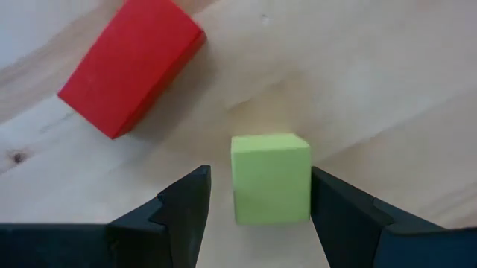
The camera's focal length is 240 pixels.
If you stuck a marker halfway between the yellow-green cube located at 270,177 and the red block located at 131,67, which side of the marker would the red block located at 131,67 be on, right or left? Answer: left
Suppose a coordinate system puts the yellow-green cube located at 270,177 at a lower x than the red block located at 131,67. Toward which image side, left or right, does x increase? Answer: left
